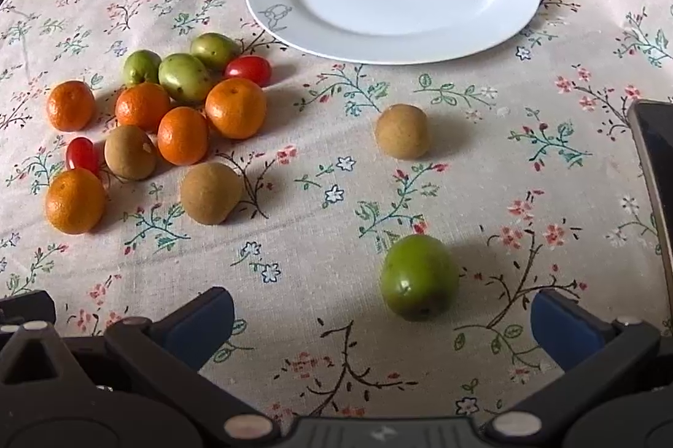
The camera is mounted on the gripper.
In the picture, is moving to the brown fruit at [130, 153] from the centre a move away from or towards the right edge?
away from
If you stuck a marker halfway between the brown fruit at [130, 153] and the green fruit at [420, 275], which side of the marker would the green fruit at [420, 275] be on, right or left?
right
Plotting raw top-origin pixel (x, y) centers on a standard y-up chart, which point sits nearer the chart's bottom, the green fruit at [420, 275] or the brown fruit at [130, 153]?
the brown fruit
